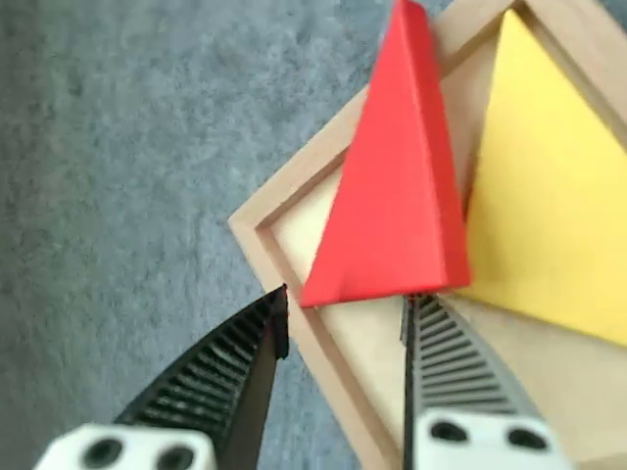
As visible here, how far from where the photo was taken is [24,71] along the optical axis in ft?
0.807

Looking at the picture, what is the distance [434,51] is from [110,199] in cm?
17.0

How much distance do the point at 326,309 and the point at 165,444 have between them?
3.21 inches

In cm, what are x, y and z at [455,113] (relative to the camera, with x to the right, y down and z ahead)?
(3.6, -3.1, 11.4)

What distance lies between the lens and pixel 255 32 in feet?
0.485

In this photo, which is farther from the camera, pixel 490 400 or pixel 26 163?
pixel 26 163

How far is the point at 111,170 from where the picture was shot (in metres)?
0.213

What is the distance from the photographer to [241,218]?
0.155 meters

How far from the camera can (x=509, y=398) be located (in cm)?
8.2

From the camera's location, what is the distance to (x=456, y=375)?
8.8cm

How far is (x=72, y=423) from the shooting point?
0.282m

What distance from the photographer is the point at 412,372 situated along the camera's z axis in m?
0.090

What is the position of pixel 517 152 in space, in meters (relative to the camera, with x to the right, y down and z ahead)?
(0.047, -0.019, 0.101)

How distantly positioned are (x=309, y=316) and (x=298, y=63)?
0.271ft

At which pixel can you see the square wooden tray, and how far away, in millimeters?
(295, 182), 139 millimeters

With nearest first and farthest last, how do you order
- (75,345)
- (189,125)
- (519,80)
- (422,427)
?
1. (422,427)
2. (519,80)
3. (189,125)
4. (75,345)

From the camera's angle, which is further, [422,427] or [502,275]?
[502,275]

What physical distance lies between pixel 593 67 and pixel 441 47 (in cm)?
3.3
